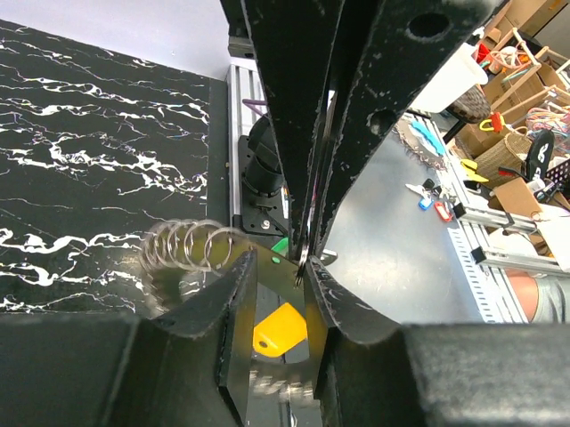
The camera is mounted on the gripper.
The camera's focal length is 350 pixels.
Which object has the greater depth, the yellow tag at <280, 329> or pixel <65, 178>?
It's pixel <65, 178>.
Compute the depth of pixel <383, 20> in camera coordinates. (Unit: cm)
I'd estimate 6.9 centimetres.
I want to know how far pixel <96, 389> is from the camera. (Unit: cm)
Roughly 3.1 centimetres from the viewpoint.
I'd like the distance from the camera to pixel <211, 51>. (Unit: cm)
It's about 70.8 centimetres away.
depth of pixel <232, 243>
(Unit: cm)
15.8 centimetres, roughly.
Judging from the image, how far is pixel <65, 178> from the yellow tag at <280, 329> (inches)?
Roughly 16.4 inches.
